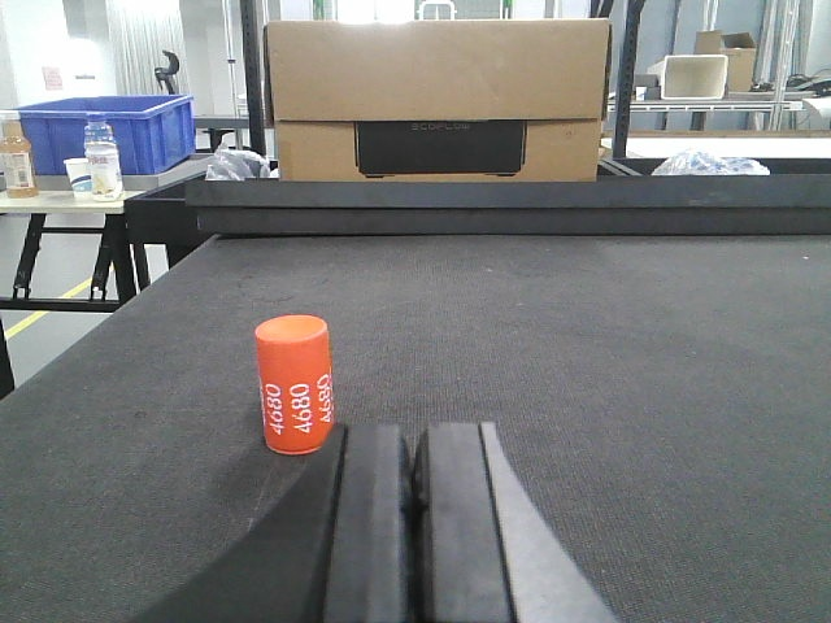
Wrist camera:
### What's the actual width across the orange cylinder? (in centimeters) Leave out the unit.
4

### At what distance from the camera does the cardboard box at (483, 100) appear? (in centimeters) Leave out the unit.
89

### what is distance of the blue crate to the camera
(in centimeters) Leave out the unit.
154

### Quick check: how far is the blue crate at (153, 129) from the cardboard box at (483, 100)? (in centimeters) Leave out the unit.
96

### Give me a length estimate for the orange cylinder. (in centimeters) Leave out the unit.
9

